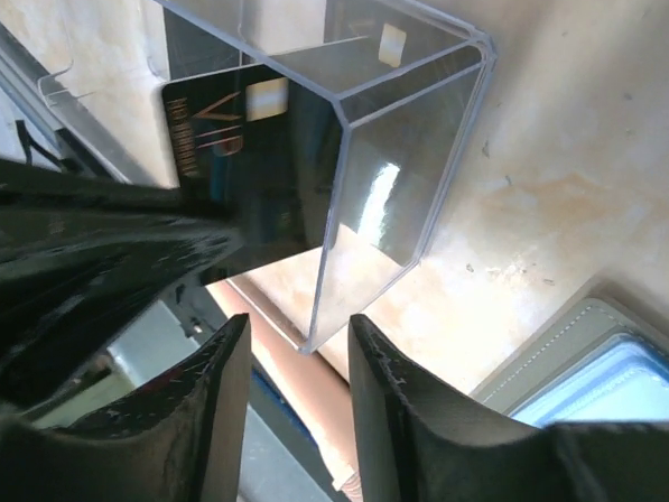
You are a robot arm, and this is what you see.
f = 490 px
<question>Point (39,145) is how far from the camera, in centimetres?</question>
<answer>Around 48.8 centimeters.</answer>
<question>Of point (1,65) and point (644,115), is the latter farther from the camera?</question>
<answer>No.</answer>
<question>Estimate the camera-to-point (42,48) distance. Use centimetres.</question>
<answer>The depth is 39.3 centimeters.</answer>
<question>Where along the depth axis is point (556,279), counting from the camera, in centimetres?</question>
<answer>Roughly 15.3 centimeters.</answer>
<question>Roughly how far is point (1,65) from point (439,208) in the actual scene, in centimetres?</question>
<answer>Best guess: 55.6 centimeters.</answer>
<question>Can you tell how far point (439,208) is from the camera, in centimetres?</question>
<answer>About 17.3 centimeters.</answer>
